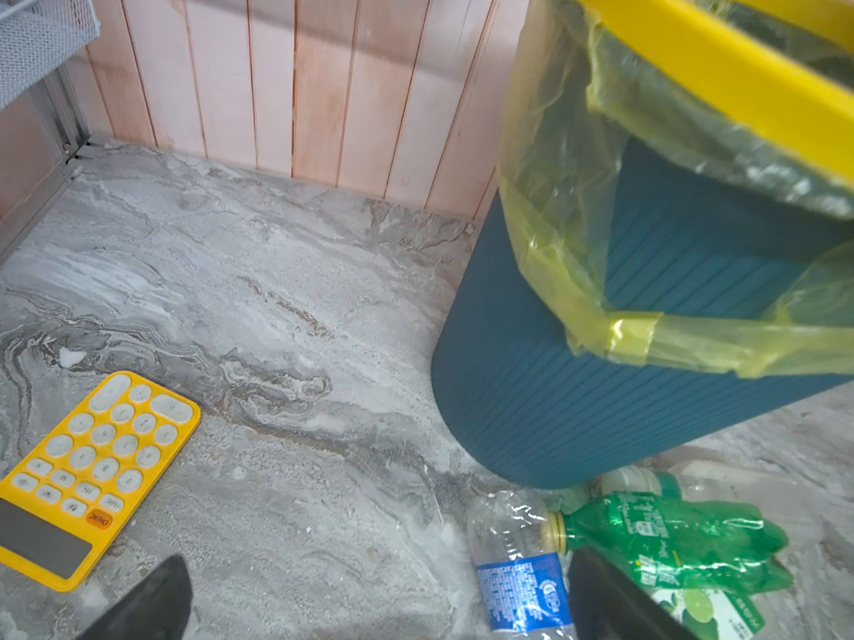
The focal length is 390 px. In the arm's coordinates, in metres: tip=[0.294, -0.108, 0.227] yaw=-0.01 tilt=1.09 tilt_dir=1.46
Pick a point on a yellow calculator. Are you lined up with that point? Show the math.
Yellow calculator: at (79, 480)
Going straight down, the gripper lands at: (317, 622)
Gap right in the picture ≈ -0.176 m
Gap up in the picture ≈ 0.079 m
Picture right, in the arm's axes = (cos(yaw), sin(yaw)) = (cos(-0.01), sin(-0.01)) = (1.000, -0.010)
Picture up, in the arm's axes = (-sin(yaw), cos(yaw)) = (0.010, 1.000)
Move = gap right * picture right + gap up * picture up = -0.176 * (1.000, -0.010) + 0.079 * (0.010, 1.000) = (-0.175, 0.081) m
New position = tip + move = (0.294, -0.108) + (-0.175, 0.081) = (0.119, -0.027) m
Length of the move = sqrt((-0.175)^2 + 0.081^2) = 0.193 m
Lined up (within 0.02 m)? 0.193 >= 0.02, so no
